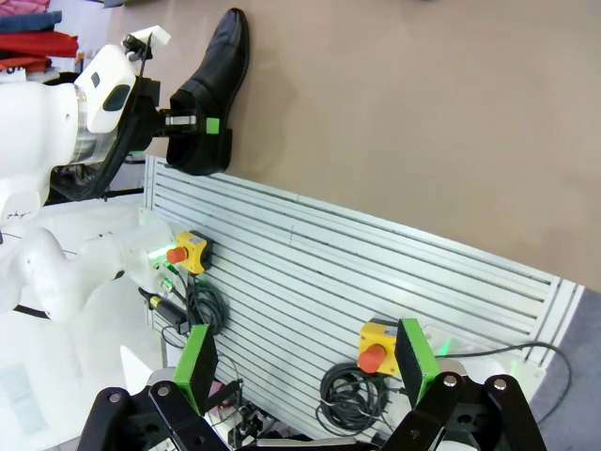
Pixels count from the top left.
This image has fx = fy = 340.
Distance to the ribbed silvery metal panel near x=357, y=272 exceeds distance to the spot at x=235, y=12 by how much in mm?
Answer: 161 millimetres
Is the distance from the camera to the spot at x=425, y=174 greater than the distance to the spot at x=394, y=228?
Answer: No
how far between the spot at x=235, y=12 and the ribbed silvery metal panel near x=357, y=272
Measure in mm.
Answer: 486 millimetres
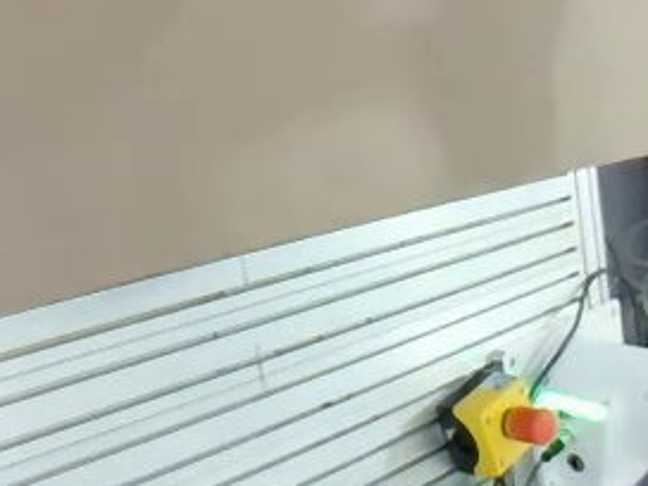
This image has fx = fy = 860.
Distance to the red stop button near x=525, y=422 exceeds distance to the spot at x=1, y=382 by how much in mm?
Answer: 232 millimetres
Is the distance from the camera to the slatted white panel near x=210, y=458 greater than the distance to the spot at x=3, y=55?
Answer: Yes
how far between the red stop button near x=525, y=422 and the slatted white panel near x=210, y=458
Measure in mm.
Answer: 306 millimetres
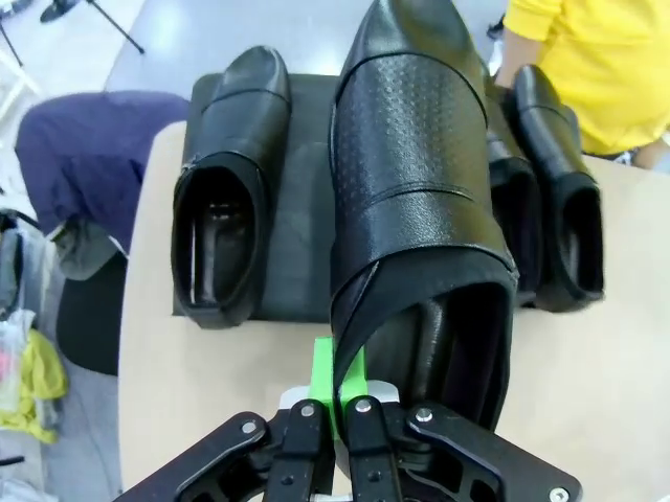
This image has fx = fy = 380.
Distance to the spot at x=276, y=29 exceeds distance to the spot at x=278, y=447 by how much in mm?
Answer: 1595 millimetres
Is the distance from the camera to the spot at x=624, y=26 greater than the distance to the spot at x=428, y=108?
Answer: Yes
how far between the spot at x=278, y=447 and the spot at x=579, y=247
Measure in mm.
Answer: 350 millimetres
